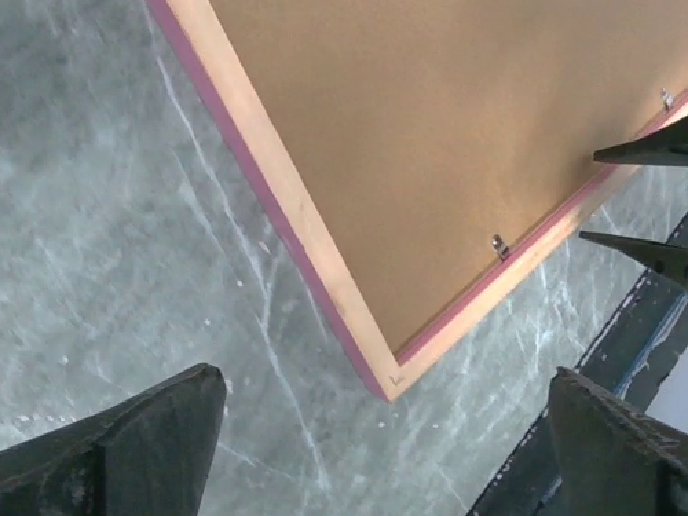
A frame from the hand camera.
### In gripper-forward terms, how far away is the brown backing board @ (423, 95) from the tips (centimeters)?
20 centimeters

### Right or left: which way to slide the gripper toward the brown backing board @ (423, 95)?
right

